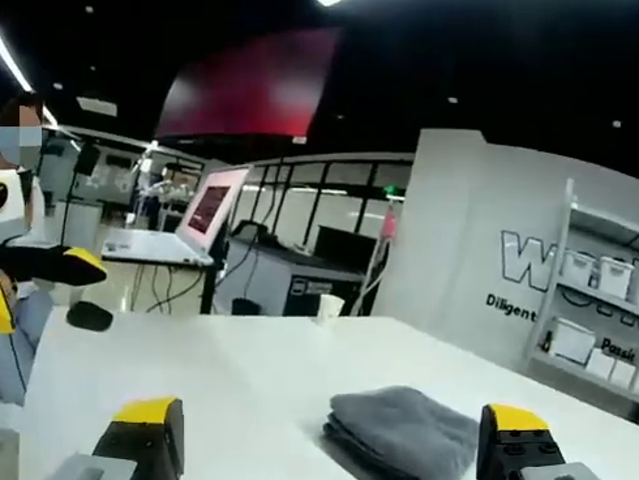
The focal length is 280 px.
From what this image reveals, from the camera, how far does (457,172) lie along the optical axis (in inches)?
100.78

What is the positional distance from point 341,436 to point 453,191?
2.75 meters

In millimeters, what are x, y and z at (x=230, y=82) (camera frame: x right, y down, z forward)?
(-239, -437, 637)

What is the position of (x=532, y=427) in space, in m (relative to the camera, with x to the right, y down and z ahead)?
(0.080, 0.065, 0.061)

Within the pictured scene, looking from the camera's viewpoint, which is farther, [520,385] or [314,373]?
[520,385]

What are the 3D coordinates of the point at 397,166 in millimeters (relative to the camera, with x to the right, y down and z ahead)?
(1143, -1129, 3939)

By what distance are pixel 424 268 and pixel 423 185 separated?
893 mm

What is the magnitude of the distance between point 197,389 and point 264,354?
0.621 ft

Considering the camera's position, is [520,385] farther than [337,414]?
Yes

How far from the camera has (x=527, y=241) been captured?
2.10 meters

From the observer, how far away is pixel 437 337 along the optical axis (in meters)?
2.53

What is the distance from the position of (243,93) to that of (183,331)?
574 mm

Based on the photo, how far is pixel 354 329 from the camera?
827 millimetres

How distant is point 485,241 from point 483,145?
1.09 metres

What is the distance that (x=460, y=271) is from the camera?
252.9 cm

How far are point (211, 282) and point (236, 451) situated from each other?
606 millimetres

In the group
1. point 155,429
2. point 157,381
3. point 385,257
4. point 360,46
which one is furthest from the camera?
point 385,257

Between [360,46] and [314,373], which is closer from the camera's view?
[314,373]

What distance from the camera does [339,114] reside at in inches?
137.80

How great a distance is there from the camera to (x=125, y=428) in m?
0.06

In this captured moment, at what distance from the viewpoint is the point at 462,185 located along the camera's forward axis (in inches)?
98.39

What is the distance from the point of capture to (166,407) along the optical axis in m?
0.08

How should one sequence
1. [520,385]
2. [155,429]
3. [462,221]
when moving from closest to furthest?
[155,429] → [520,385] → [462,221]
